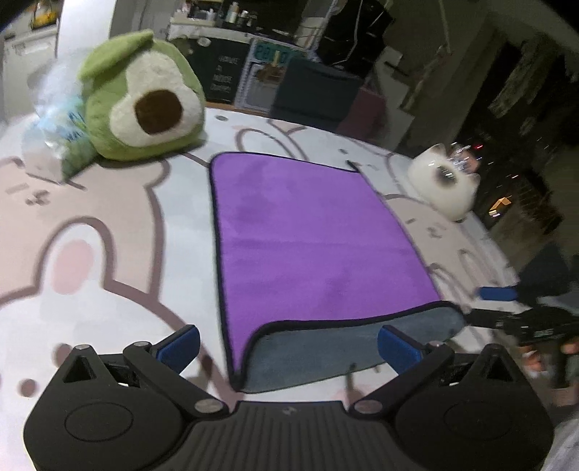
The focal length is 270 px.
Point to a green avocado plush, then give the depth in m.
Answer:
[141,97], 0.243 m

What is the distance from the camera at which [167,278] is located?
0.22 metres

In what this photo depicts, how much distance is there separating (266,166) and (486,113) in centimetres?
308.0

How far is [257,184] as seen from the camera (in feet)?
1.11

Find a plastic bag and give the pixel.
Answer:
(54, 126)

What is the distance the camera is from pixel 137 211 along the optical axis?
0.823ft

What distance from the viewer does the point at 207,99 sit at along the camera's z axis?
168.2 centimetres

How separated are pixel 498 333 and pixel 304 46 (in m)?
2.11

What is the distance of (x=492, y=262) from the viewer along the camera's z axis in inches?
19.27

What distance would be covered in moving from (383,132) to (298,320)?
2.49 meters

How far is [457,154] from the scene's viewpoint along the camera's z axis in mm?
474

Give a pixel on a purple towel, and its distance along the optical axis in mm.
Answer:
[311, 232], 315 mm

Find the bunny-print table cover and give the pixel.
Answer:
(90,232)

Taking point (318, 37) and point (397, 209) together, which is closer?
point (397, 209)

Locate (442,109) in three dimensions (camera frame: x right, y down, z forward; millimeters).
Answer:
(1743, -1763, 2329)

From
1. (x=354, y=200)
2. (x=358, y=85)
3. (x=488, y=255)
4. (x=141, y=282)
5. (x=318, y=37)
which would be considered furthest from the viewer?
(x=318, y=37)

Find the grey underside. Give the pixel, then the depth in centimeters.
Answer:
(326, 347), 21.1 centimeters

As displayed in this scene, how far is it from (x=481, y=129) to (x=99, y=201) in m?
3.29

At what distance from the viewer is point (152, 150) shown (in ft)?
0.96

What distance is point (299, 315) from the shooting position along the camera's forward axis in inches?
9.26

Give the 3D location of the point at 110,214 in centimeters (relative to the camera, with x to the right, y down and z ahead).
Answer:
(-18.6, -5.3, 23.6)

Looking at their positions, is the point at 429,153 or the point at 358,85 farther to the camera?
the point at 358,85
